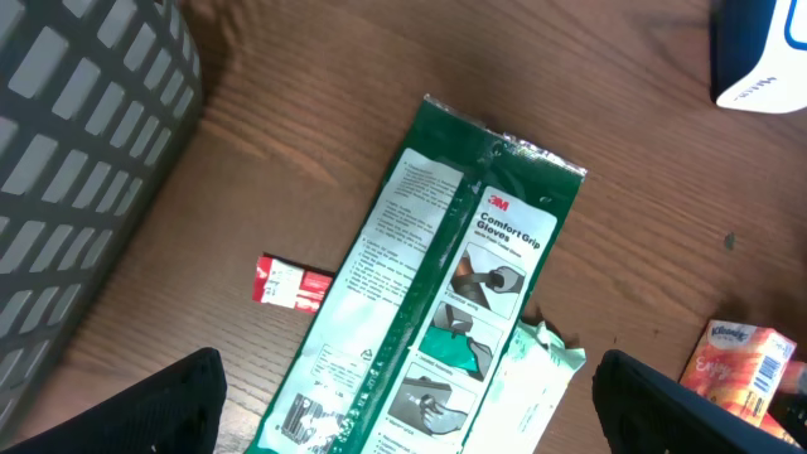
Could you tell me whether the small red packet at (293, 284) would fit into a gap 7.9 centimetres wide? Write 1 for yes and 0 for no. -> 1
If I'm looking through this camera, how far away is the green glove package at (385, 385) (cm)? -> 28.4 centimetres
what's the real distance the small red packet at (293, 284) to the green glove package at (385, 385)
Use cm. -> 9.9 centimetres
